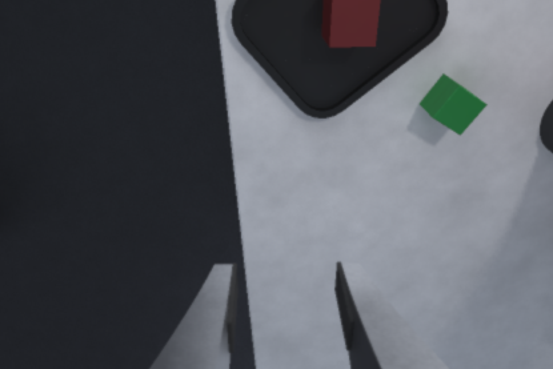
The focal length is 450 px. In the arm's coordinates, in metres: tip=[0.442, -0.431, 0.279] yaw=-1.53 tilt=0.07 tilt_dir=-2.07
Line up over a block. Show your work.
Block: pixel (452, 104)
Spot straight below the gripper: (248, 10)
Error right in the picture ≈ 0.183 m
Error up in the picture ≈ -0.080 m
Picture right, in the arm's axes = (cos(yaw), sin(yaw)) = (cos(-1.53), sin(-1.53)) = (0.041, -0.999)
Picture up, in the arm's axes = (-sin(yaw), cos(yaw)) = (0.999, 0.041)
Move = error right × picture right + error up × picture up = 0.183 × (0.041, -0.999) + (-0.080) × (0.999, 0.041) = (-0.072, -0.186) m
Target = tip + move = (0.442, -0.431) + (-0.072, -0.186) = (0.370, -0.617) m
Length of the move = √((-0.072)² + (-0.186)²) = 0.199 m
Lined up already (within 0.02 m)? 0.199 ≥ 0.02, so no
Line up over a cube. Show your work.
Cube: pixel (349, 17)
Spot straight below the gripper: (248, 10)
Error right in the picture ≈ 0.080 m
Error up in the picture ≈ 0.000 m
Picture right, in the arm's axes = (cos(yaw), sin(yaw)) = (cos(-1.53), sin(-1.53)) = (0.041, -0.999)
Picture up, in the arm's axes = (-sin(yaw), cos(yaw)) = (0.999, 0.041)
Move = error right × picture right + error up × picture up = 0.080 × (0.041, -0.999) + 0.000 × (0.999, 0.041) = (0.003, -0.080) m
Target = tip + move = (0.442, -0.431) + (0.003, -0.080) = (0.445, -0.511) m
Length of the move = √(0.003² + (-0.080)²) = 0.080 m
Lined up already (within 0.02 m)? 0.080 ≥ 0.02, so no
